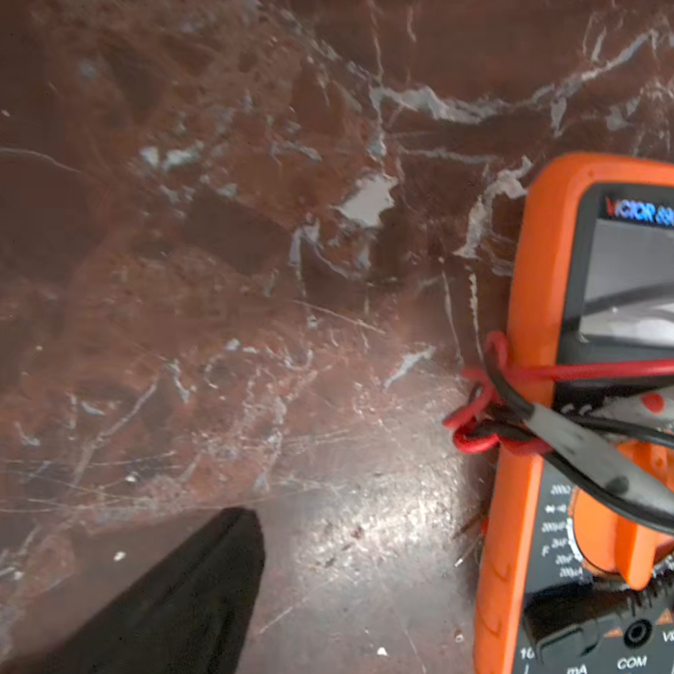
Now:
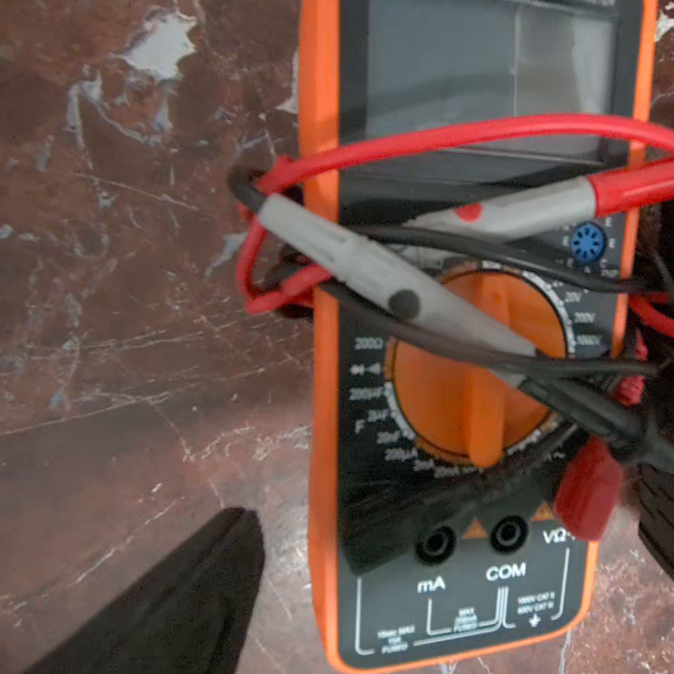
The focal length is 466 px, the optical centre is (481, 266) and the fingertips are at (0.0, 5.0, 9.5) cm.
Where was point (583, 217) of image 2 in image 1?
out of view
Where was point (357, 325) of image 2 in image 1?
[556, 478]
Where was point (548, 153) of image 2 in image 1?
out of view
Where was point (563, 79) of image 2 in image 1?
out of view
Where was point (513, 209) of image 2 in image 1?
out of view
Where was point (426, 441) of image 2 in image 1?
[590, 563]
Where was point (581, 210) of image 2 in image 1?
out of view
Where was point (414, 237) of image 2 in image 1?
[617, 427]
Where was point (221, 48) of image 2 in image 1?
[414, 203]
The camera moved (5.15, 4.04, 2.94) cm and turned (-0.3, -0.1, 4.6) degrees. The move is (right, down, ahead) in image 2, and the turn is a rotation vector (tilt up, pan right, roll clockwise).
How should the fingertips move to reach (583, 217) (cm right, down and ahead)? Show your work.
Same point in image 1: out of view, so can't triangulate
Estimated depth ≈ 10.1 cm
Right of the camera = (x − centre x) × depth / focal length = (583 − 481) × 10.1 / 466 = 2.2 cm
Down from the camera = (y − centre y) × depth / focal length = (217 − 266) × 10.1 / 466 = -1.1 cm
Offset = (right, down, depth) − fingertips = (2.2, -1.1, 10.1) − (0.0, 5.0, 9.5) = (2.2, -6.1, 0.6) cm
Between the fingers? no
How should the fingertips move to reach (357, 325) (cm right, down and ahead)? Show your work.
Same point in image 1: (556, 478)
Lens distortion: small
Corrected for the turn = (556, 478) rotated by (0.3, 0.1, -4.6) degrees = (573, 468)
Parallax in x = 573 − 357 = 216 px
Pixels from centre = 573 − 481 = 92 px
Depth = (focal length × move right − pixels from centre × move ahead) / parallax = (466 × 5.15 − 92 × 2.94) / 216 = (2399.9 − 270.48) / 216 = 2129.42 / 216 = 9.9 cm
Right of the camera = (x − centre x) × depth / focal length = (357 − 481) × 9.9 / 466 = -2.6 cm
Down from the camera = (y − centre y) × depth / focal length = (325 − 266) × 9.9 / 466 = 1.3 cm
Offset = (right, down, depth) − fingertips = (-2.6, 1.3, 9.9) − (0.0, 5.0, 9.5) = (-2.6, -3.7, 0.4) cm
Between the fingers? no
